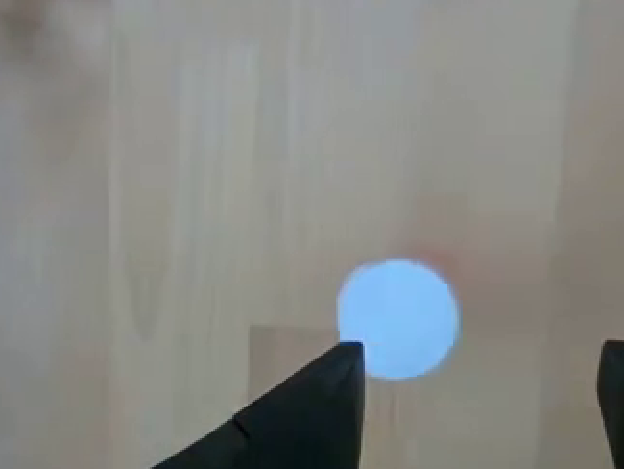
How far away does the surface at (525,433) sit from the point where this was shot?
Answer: The surface at (525,433) sits about 18.9 cm away.
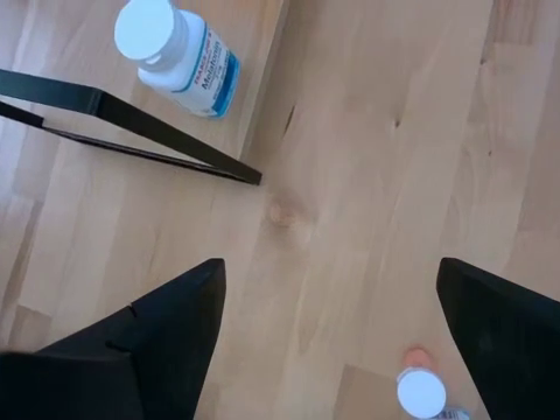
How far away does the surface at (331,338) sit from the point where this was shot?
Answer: The surface at (331,338) sits about 28.9 cm away.
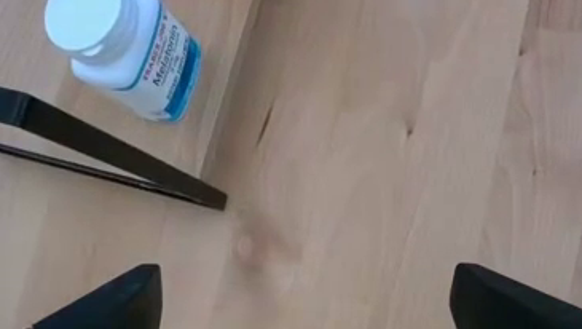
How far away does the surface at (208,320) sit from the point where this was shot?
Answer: The surface at (208,320) sits about 31.0 cm away.
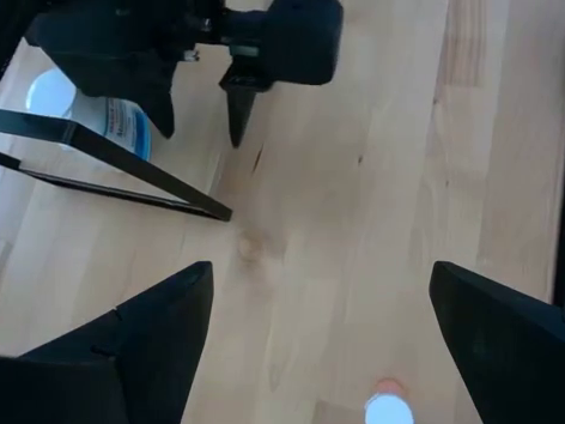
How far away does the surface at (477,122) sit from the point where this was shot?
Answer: The surface at (477,122) sits about 30.2 cm away.
